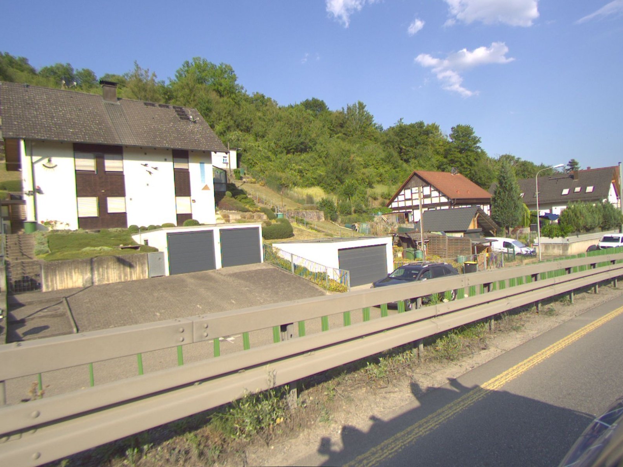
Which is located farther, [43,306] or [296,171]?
[296,171]

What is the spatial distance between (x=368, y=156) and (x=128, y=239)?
202 feet

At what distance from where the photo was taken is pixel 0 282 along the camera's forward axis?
49.9ft

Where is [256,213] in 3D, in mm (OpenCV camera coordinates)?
(-4639, -1589, 32276)

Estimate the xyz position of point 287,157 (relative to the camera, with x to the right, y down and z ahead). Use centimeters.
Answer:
(-360, -1088, 5741)

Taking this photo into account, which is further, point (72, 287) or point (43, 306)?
point (72, 287)

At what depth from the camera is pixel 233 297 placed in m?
17.0

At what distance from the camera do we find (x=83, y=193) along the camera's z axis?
2455 cm

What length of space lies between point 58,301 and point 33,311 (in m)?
1.22

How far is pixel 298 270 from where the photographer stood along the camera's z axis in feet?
71.1

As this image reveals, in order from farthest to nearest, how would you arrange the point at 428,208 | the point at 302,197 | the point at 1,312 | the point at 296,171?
1. the point at 296,171
2. the point at 302,197
3. the point at 428,208
4. the point at 1,312

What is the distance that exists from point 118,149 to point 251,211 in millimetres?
11084

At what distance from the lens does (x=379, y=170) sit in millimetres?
75421

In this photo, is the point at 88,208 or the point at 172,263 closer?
the point at 172,263

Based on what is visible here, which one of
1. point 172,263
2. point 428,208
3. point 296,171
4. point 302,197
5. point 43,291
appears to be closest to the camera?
point 43,291

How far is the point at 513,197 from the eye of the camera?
39.7 meters

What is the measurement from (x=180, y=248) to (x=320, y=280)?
7543 millimetres

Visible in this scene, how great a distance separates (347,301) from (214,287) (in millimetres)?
6254

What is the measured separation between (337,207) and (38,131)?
31654 mm

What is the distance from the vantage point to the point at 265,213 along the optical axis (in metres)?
32.8

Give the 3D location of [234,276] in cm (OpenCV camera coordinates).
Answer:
(-403, 214, 2007)

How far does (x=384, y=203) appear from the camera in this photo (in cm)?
5972

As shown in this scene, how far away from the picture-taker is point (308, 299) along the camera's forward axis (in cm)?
1806
